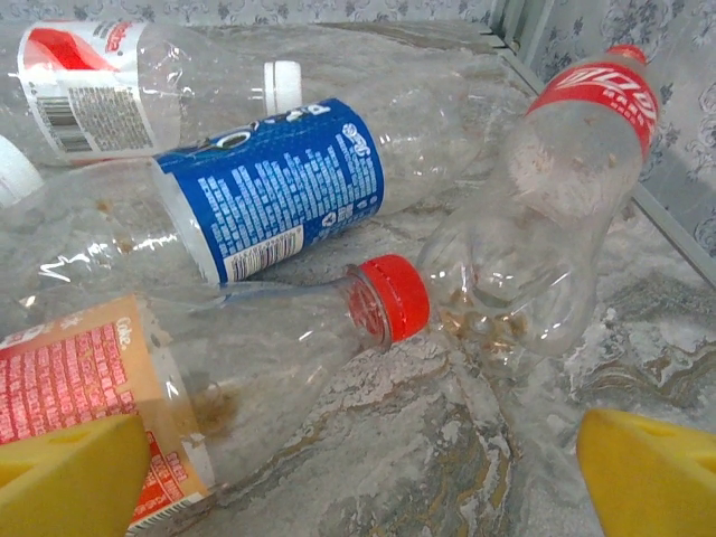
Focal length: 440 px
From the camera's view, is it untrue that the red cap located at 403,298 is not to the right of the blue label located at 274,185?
yes
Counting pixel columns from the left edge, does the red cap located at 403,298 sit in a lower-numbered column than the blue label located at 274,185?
no
